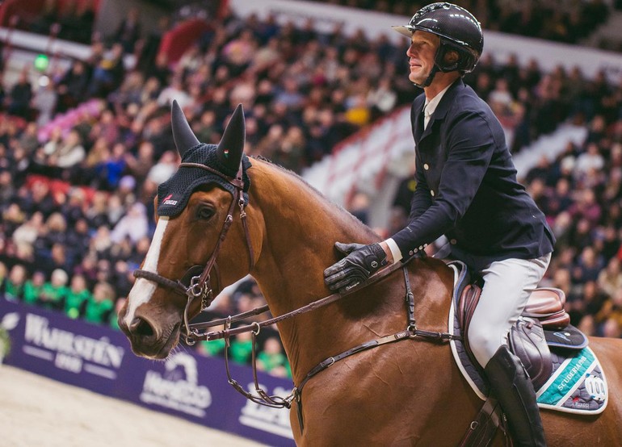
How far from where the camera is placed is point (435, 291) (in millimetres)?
7398

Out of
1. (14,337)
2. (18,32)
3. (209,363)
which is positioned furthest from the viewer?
(18,32)

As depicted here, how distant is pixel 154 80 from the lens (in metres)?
36.5

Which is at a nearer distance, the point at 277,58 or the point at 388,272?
the point at 388,272

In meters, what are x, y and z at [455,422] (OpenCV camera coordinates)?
(0.70, 0.96, 6.94)

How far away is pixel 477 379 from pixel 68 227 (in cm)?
2196

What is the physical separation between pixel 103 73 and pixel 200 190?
32.8m

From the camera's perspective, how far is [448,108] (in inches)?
291

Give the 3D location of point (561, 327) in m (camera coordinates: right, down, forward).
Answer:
(1.35, 0.56, 7.77)

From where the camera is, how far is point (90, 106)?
37.7m

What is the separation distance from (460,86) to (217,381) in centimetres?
1151

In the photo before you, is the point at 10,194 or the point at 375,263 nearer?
the point at 375,263

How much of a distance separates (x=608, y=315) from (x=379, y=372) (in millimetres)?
12495

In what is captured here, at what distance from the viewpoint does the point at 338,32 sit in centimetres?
3622

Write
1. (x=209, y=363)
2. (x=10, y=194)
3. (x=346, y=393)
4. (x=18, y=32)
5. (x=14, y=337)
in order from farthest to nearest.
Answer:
(x=18, y=32) > (x=10, y=194) > (x=14, y=337) > (x=209, y=363) > (x=346, y=393)

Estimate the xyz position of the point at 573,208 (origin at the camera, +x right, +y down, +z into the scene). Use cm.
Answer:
(426, -24, 2337)

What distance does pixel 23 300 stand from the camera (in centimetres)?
2394

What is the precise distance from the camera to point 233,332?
7156 millimetres

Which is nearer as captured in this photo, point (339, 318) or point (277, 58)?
point (339, 318)

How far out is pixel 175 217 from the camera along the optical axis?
21.6 feet

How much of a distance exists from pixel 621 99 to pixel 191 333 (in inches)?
902

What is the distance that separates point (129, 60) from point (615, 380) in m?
34.2

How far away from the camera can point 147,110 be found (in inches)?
1339
